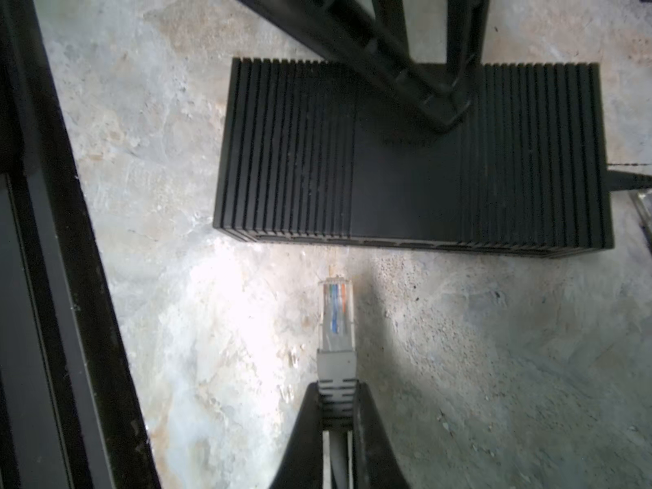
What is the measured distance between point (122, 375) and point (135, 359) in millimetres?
10

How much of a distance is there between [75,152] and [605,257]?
253 millimetres

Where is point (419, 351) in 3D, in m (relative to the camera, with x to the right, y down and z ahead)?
(0.040, 0.042, 0.115)

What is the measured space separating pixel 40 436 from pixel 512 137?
22.7 cm

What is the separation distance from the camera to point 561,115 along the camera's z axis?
97 millimetres

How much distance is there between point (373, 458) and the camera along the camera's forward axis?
0.064 meters

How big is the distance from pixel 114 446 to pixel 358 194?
0.144 metres

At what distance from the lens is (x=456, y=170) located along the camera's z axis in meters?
0.099

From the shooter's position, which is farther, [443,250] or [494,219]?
[443,250]

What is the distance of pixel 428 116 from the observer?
0.093 metres

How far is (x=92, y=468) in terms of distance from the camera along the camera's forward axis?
0.122 metres

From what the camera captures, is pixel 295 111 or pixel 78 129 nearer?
pixel 295 111

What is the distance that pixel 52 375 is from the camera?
0.130 metres

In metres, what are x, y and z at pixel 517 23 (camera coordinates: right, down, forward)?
(0.095, -0.103, 0.130)

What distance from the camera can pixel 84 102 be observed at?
0.485ft

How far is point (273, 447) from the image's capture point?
0.382 ft

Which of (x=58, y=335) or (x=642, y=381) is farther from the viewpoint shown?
(x=58, y=335)
